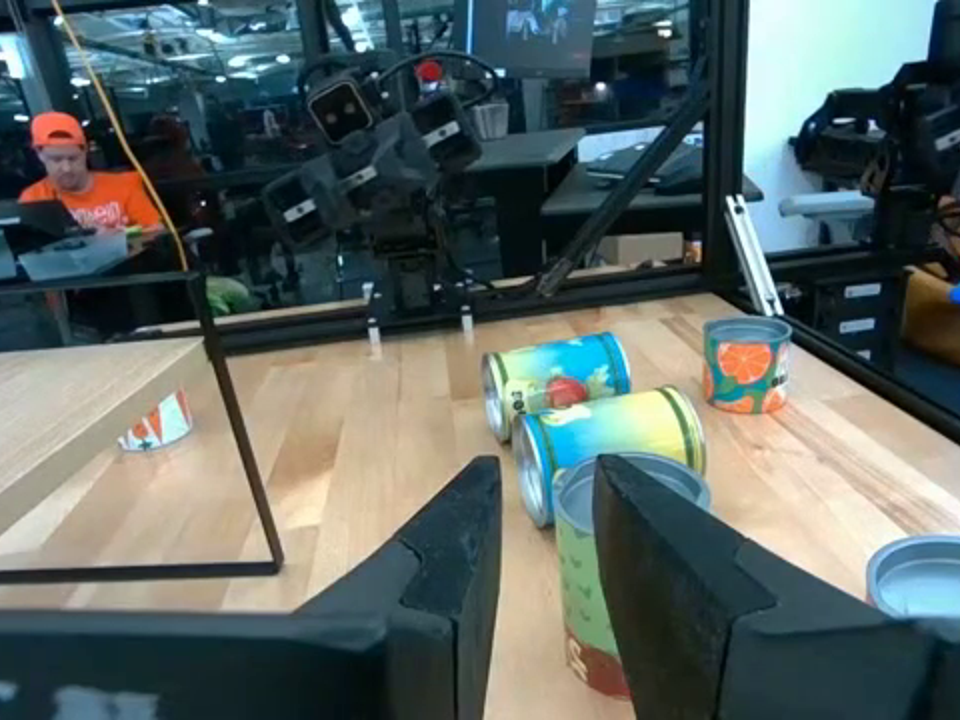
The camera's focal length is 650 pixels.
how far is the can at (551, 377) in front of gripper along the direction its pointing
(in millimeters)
339 millimeters.

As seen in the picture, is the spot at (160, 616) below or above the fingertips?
Below.

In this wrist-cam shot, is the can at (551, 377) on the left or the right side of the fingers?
Right.

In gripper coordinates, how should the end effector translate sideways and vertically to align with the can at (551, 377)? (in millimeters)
Right 37 millimeters / down 110 millimeters.

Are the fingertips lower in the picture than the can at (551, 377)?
Yes.

